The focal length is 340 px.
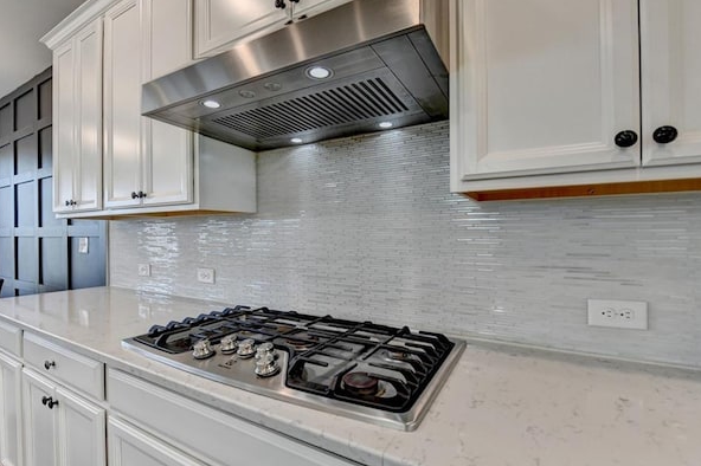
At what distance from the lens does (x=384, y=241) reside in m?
1.33

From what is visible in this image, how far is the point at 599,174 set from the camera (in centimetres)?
74

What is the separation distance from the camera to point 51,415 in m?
1.41

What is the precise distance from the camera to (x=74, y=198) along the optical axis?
1990mm

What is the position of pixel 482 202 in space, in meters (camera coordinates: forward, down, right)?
(1.13, -0.10, 0.44)

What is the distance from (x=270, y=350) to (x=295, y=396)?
23cm

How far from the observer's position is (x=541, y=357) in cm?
100

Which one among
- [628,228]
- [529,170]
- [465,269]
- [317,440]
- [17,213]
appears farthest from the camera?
[17,213]

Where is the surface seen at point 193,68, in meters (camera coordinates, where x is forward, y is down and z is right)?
(1.04, -0.50, -0.47)

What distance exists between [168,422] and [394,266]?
2.77ft

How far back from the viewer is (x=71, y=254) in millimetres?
2688

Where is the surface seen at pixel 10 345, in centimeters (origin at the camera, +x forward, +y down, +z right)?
(166, 53, -161)

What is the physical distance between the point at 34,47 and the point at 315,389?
3.39 m

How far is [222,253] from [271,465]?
3.97 ft

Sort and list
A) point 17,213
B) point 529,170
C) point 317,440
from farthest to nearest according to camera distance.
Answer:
point 17,213 > point 529,170 > point 317,440

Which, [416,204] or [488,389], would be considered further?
[416,204]

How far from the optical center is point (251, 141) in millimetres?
1519

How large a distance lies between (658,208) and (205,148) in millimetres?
1565

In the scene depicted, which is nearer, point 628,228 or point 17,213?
point 628,228

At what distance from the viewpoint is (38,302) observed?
1.91 metres

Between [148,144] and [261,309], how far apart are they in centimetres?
92

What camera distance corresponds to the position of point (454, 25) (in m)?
0.87

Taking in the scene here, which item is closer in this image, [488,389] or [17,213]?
[488,389]
